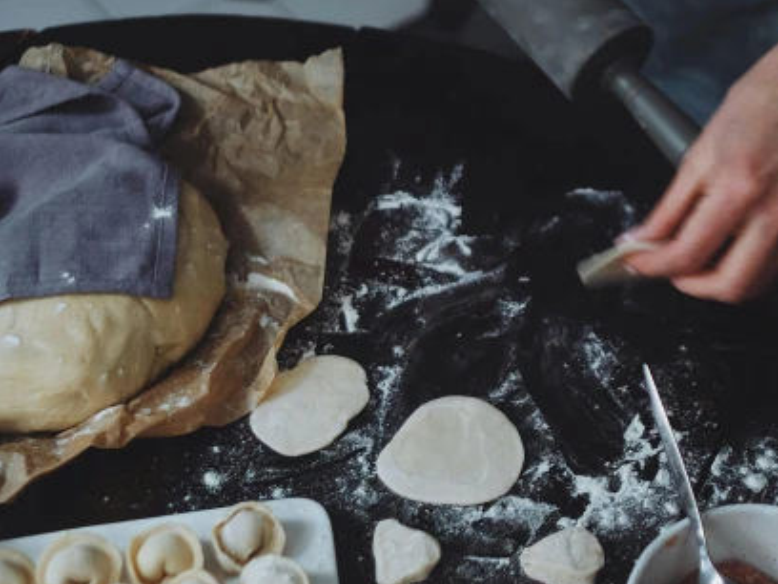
[INFO] estimated depth of the metal spoon: 104.9cm
[INFO] the small dough piece at (452, 453) span across: 8.2cm
